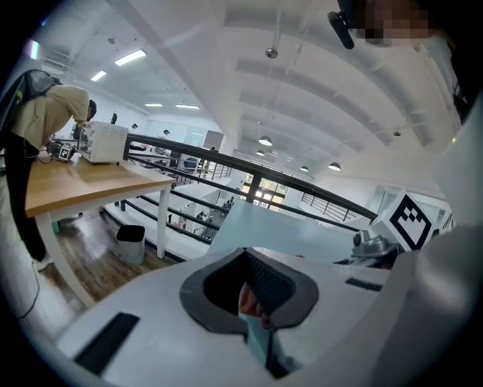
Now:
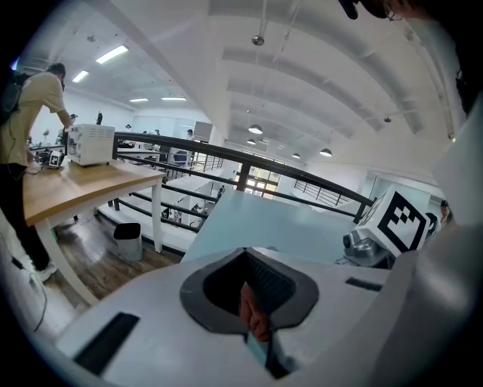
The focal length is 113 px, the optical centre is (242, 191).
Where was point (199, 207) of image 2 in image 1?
[204, 214]
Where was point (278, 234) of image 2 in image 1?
[288, 252]
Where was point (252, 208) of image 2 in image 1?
[261, 222]
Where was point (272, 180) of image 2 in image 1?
[279, 192]
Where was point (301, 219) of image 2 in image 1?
[311, 235]
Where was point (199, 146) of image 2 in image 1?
[209, 154]
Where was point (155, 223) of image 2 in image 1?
[160, 228]
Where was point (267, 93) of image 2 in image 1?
[278, 105]
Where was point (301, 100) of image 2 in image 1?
[311, 114]
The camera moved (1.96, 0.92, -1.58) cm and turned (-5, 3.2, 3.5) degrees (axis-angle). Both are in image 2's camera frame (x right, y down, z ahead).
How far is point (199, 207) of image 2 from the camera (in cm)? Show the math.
Match in image 1: (204, 214)
Lens distortion: small
Without the rotation = (204, 214) rotated by (5, -3.2, -3.5) degrees = (199, 207)
Shift in x = 199 - 199 = 0 px, too small to triangulate
Depth by eye: about 486.5 cm
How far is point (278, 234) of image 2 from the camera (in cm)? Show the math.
Match in image 1: (288, 252)
Lens distortion: too large to triangulate
Depth by eye: about 36.2 cm
